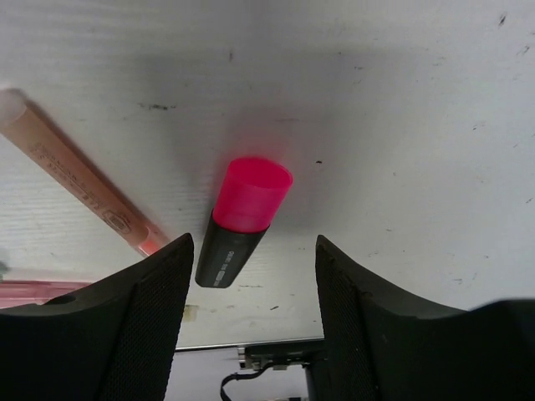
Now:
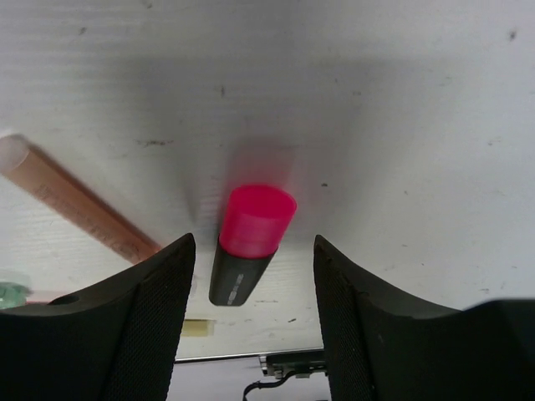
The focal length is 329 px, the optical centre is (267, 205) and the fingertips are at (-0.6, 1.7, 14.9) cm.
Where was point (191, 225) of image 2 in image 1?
[186, 199]
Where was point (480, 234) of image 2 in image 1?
[458, 221]
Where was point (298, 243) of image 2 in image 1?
[287, 225]
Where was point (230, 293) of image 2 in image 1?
[218, 273]
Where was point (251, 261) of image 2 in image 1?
[243, 235]
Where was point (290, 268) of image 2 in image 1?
[277, 251]
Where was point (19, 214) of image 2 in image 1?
[7, 178]
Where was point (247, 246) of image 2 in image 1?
[241, 220]
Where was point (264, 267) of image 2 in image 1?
[255, 244]
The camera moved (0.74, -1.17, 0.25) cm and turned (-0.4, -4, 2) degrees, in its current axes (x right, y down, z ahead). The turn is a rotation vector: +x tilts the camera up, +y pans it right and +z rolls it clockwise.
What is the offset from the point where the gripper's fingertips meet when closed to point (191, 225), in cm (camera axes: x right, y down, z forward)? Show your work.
Match in image 1: (186, 199)
Lens distortion: small
With the camera's turn undone = (186, 199) rotated by (0.4, 4, -2) degrees = (210, 199)
Parallax in y = 199 - 225 = -26 px
Pixels from centre = 199 - 205 = -6 px
Depth = (focal length * move down - pixels from centre * move ahead) / parallax = (329 * (-1.17) - (-6) * 0.25) / (-26) = (-384.93 - (-1.5)) / (-26) = -383.43 / (-26) = 14.7 cm
Right of the camera = (x - centre x) * depth / focal length = (191 - 267) * 14.7 / 329 = -3.4 cm
Down from the camera = (y - centre y) * depth / focal length = (225 - 205) * 14.7 / 329 = 0.9 cm
From the fingertips = (right, down, depth) - fingertips = (-3.4, 0.9, 14.7) - (-0.6, 1.7, 14.9) = (-2.8, -0.8, -0.2) cm
Would closing now pinch that exact spot? maybe
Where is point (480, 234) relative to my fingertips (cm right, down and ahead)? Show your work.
Match in image 1: (458, 221)
Lens distortion: small
With the camera's turn undone = (458, 221) rotated by (0.4, 4, -2) degrees = (490, 212)
Parallax in y = 212 - 234 = -22 px
Pixels from centre = 212 - 205 = 7 px
Depth = (focal length * move down - pixels from centre * move ahead) / parallax = (329 * (-1.17) - 7 * 0.25) / (-22) = (-384.93 - 1.75) / (-22) = -386.68 / (-22) = 17.6 cm
Right of the camera = (x - centre x) * depth / focal length = (480 - 267) * 17.6 / 329 = 11.4 cm
Down from the camera = (y - centre y) * depth / focal length = (234 - 205) * 17.6 / 329 = 1.6 cm
From the fingertips = (right, down, depth) - fingertips = (11.4, 1.6, 17.6) - (-0.6, 1.7, 14.9) = (12.0, -0.1, 2.7) cm
Would closing now pinch that exact spot? no
